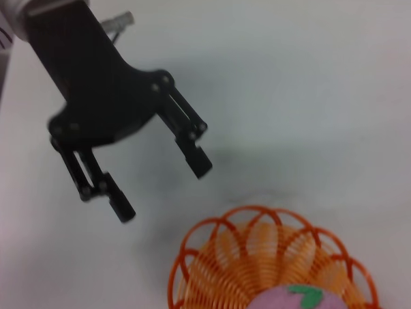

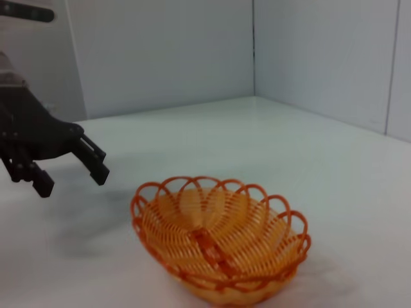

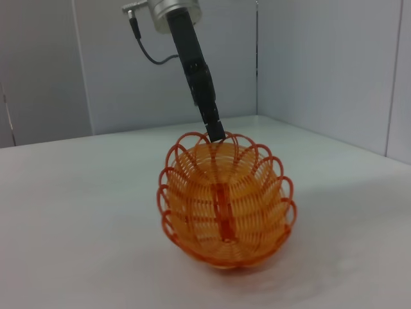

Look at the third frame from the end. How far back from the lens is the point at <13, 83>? 44.5 centimeters
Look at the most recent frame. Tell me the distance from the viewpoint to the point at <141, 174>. 57.9 centimeters
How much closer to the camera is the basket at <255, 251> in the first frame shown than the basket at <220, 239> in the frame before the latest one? 5.9 centimeters
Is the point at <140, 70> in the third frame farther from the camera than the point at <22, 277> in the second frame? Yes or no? Yes
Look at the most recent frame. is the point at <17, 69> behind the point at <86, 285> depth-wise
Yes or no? Yes
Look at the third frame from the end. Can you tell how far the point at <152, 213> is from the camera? 32.8 centimeters
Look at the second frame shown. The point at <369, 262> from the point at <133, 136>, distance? 46.5 centimeters
